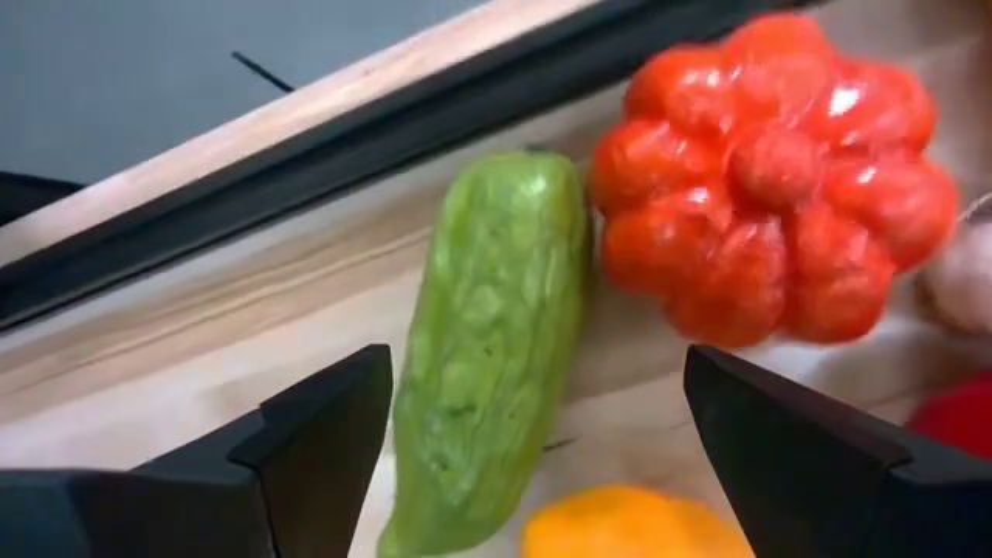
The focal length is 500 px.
1. Determine whether the black frame rail at pixel (312, 155) is positioned to the right of the gripper in the frame.
[a] Yes
[b] No
[b] No
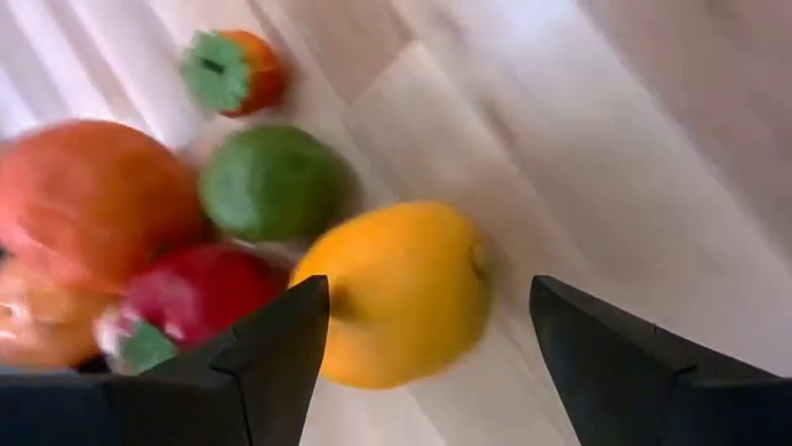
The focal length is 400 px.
2. Determine whether the yellow lemon is positioned to the right of the gripper in the frame.
[a] No
[b] Yes
[a] No
